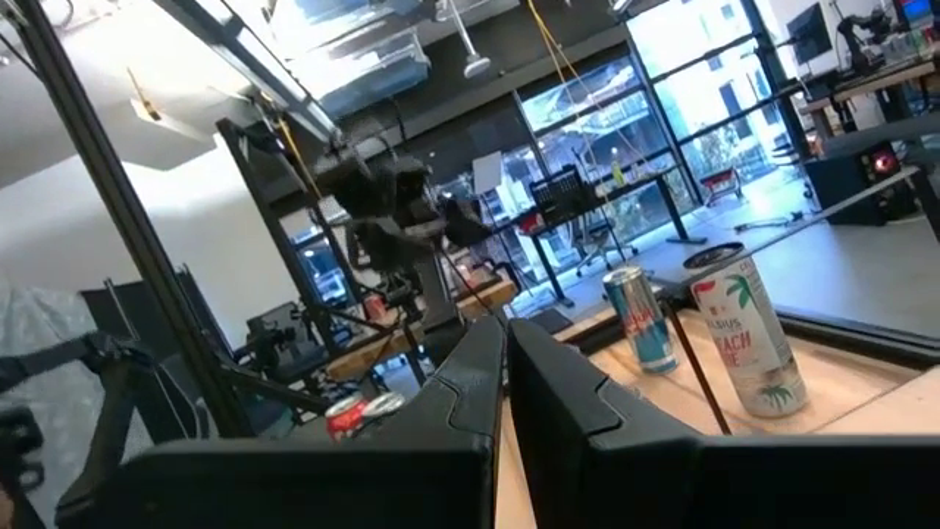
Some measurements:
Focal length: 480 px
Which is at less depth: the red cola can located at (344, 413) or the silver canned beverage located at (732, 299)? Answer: silver canned beverage
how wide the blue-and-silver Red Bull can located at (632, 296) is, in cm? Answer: 5.1
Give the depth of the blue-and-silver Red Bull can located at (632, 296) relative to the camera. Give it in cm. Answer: 59.5
